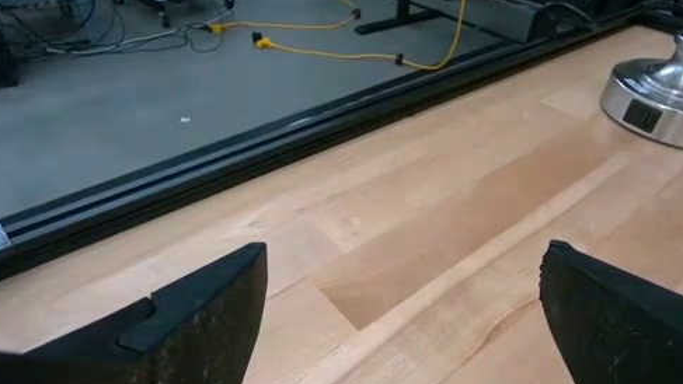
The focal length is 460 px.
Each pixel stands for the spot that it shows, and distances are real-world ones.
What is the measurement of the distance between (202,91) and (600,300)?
2206mm

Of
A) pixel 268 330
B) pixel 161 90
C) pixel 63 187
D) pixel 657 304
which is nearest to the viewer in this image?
pixel 657 304

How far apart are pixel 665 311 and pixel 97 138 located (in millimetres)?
2028

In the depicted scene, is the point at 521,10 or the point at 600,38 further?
the point at 521,10

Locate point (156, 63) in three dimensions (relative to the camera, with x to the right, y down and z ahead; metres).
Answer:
(-0.929, -0.646, 2.317)

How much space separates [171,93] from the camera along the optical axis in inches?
82.63

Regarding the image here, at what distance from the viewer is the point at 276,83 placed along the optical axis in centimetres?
220.6

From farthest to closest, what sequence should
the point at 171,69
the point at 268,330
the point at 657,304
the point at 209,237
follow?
the point at 171,69, the point at 209,237, the point at 268,330, the point at 657,304

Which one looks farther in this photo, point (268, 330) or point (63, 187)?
point (63, 187)

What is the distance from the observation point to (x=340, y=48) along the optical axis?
8.394 ft

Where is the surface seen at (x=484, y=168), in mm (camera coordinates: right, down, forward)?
(115, -19, 359)

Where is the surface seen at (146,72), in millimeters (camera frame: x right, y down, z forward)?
(-948, -585, 2247)

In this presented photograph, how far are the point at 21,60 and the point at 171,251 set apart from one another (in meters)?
2.585

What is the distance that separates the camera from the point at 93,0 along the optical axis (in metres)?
2.625

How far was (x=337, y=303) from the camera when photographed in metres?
0.260

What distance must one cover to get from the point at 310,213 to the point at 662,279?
0.755ft

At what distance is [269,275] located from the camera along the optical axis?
0.274 meters

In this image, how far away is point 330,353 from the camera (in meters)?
0.236

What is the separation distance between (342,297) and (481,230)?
4.34 inches

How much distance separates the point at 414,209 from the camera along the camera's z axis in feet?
1.055

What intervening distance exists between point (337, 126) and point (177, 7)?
2.975 metres

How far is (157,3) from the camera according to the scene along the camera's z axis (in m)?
2.739

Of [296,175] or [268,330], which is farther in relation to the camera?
[296,175]
